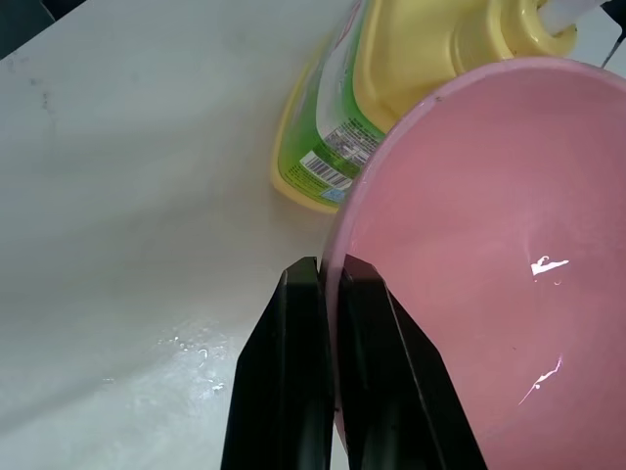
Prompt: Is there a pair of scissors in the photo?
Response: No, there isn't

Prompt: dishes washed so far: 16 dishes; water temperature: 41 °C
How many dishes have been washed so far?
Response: 16 dishes have been washed so far.

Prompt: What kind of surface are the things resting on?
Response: A smooth, pale whitish surface

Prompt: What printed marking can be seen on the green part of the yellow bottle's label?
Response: There is a barcode with black and white stripes.

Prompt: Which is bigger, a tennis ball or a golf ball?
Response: A tennis ball

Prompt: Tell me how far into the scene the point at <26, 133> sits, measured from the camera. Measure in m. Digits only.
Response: 0.233

